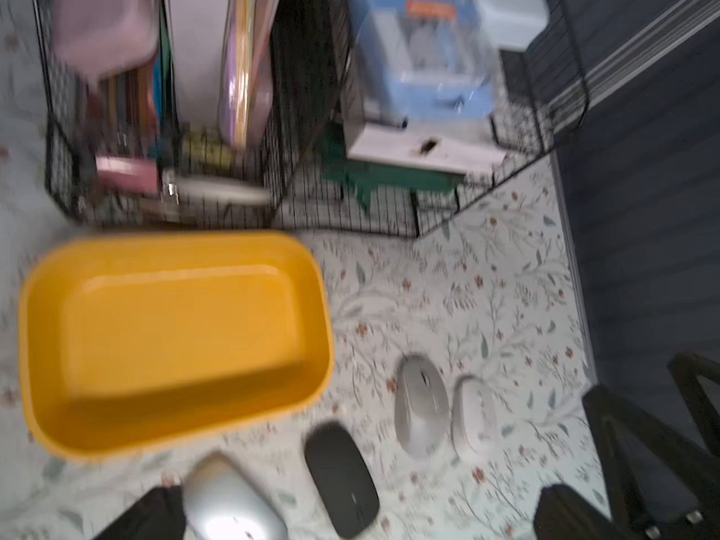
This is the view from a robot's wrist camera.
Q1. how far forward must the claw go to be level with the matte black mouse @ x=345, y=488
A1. Approximately 20.9 cm.

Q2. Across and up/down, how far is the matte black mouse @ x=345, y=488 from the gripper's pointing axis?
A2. Left by 0.8 cm, then down by 27.2 cm.

